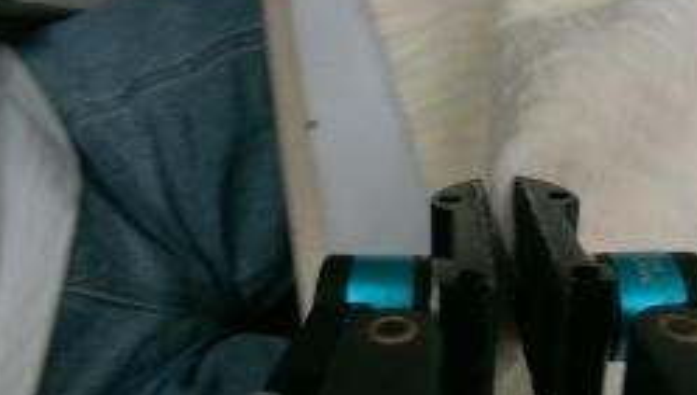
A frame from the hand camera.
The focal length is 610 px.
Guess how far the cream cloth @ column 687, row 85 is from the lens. 17.0 cm
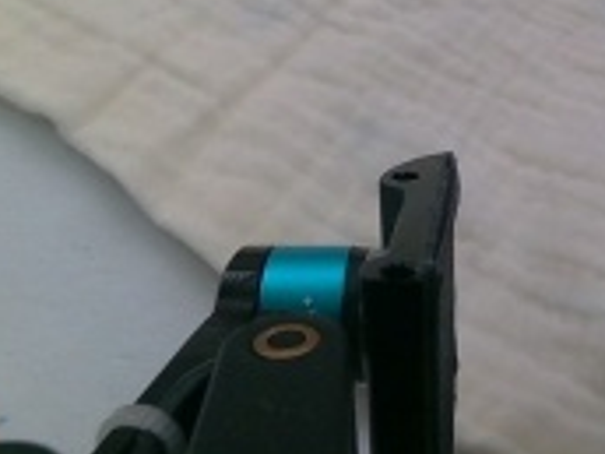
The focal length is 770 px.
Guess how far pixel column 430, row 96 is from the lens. 17.4 cm
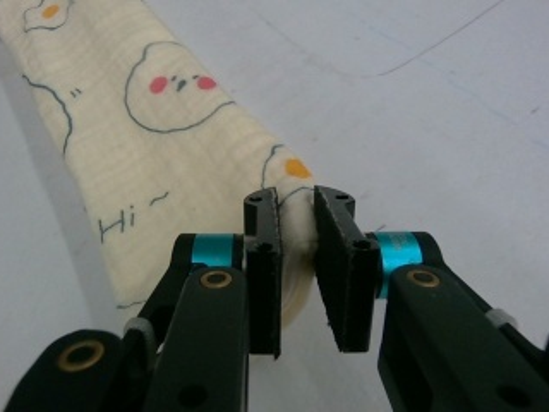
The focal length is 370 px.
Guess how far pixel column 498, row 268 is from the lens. 13.4 cm
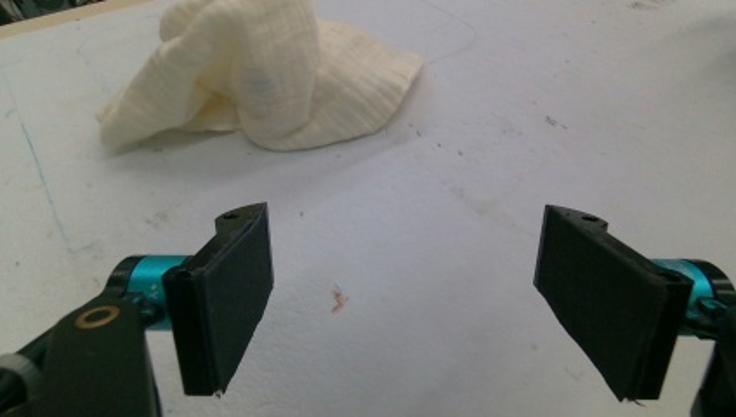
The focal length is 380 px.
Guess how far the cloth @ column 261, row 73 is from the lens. 19.7 cm
